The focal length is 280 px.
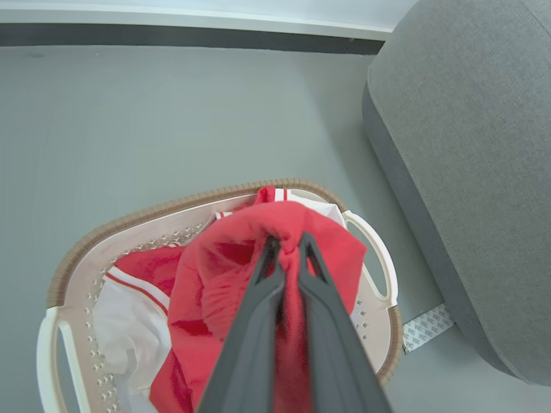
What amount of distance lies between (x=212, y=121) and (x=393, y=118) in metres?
0.309

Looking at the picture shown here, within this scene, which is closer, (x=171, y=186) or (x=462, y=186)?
(x=462, y=186)

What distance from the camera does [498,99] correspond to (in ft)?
1.035

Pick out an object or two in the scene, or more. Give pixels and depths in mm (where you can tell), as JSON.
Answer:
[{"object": "seat", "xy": [519, 172], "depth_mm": 304}, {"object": "clothing", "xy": [214, 275]}, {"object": "basket", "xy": [148, 217], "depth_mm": 262}]

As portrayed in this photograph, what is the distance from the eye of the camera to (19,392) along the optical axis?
28.8 centimetres

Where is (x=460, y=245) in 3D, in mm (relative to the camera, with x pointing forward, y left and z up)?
(381, -260, -54)

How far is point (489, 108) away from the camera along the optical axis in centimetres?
32.4

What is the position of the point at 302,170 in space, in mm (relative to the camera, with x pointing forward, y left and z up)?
(523, -51, 68)

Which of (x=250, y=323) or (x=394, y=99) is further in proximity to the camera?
(x=394, y=99)

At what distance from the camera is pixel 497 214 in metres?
0.328

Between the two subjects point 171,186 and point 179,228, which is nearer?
point 179,228

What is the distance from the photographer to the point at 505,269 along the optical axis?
32.7 centimetres

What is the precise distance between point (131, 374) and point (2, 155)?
13.92 inches

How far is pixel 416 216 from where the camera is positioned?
0.456 metres

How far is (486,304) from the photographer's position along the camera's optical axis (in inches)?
14.06

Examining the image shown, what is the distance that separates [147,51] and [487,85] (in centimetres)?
55.2

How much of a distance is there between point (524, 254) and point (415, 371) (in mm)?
249

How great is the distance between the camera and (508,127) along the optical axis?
30.9 cm
